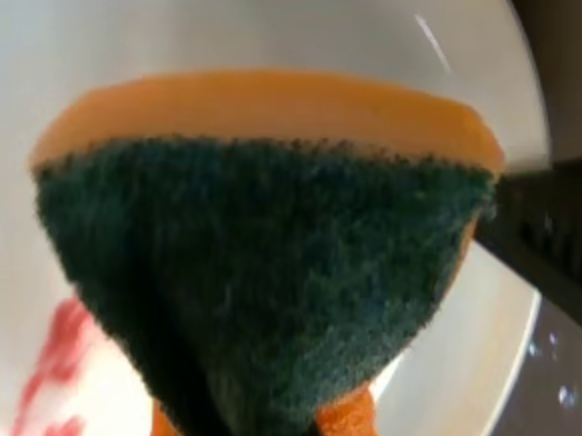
> Tell me the distance between the camera and the surface at (305, 293). Measure in inches. No need to be exact. Format: JSON
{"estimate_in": 3}
> Who's closer to the camera, the surface at (579, 431) or the surface at (381, 63)? Format: JSON
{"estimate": "surface at (381, 63)"}
> What is the Euclidean distance between the surface at (579, 431) and the surface at (329, 7)? Measure in inches. No need to be exact. Format: JSON
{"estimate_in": 7}
